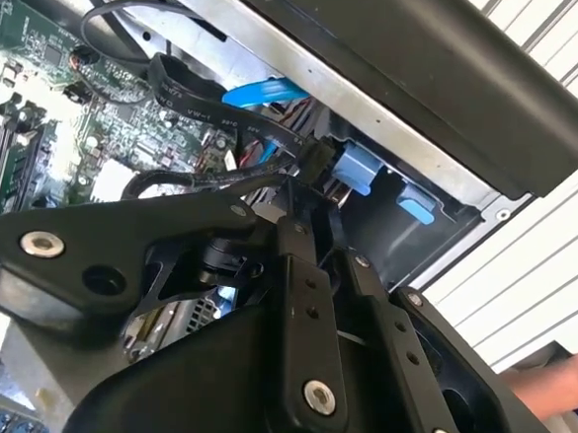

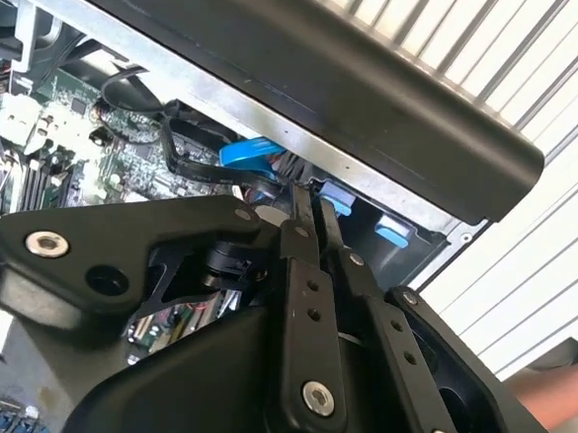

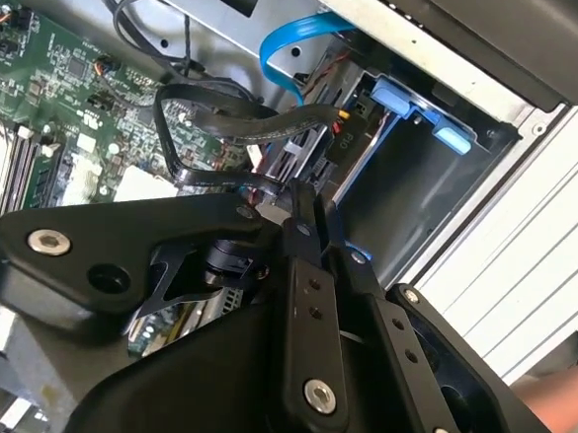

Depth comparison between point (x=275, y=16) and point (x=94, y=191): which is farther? The farther one is point (x=94, y=191).
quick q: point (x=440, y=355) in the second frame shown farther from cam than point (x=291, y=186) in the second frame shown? no
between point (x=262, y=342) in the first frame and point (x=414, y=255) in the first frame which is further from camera Point (x=414, y=255) in the first frame, by depth.
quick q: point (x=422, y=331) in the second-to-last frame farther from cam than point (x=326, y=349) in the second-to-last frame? yes
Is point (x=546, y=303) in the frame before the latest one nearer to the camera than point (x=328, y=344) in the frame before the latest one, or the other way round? Point (x=328, y=344) in the frame before the latest one is in front.
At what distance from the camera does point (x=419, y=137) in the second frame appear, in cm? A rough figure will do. Estimated at 15 centimetres.
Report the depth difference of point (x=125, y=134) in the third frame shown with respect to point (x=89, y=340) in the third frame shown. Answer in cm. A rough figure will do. About 25 centimetres further away.
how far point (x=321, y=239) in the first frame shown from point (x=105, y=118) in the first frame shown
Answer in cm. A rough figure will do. Somewhere around 24 centimetres.
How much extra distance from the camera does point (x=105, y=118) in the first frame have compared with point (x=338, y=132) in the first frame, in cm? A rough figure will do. Approximately 15 centimetres.
